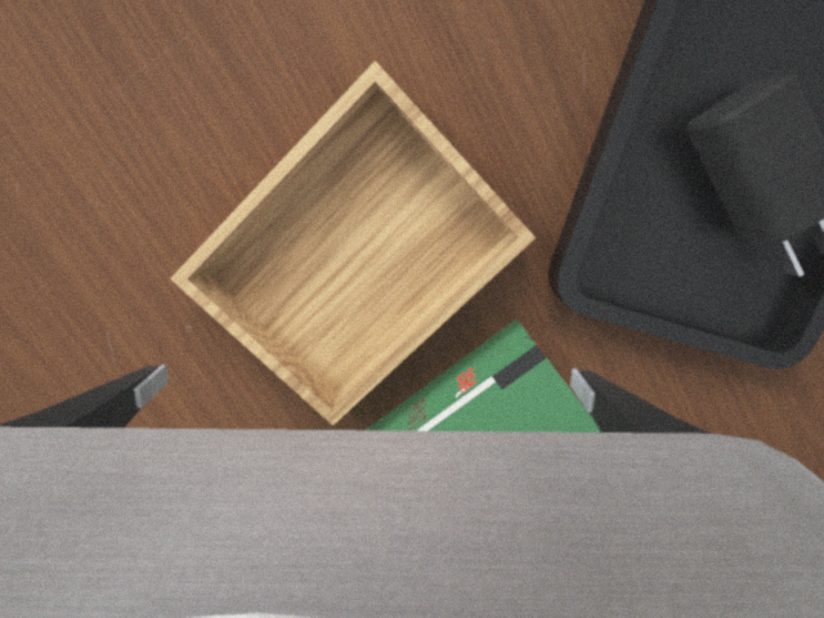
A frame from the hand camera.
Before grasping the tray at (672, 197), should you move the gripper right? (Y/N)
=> Y
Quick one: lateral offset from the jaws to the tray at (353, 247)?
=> Left 10 mm
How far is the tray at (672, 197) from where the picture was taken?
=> 187 mm
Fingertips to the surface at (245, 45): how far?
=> 119 mm
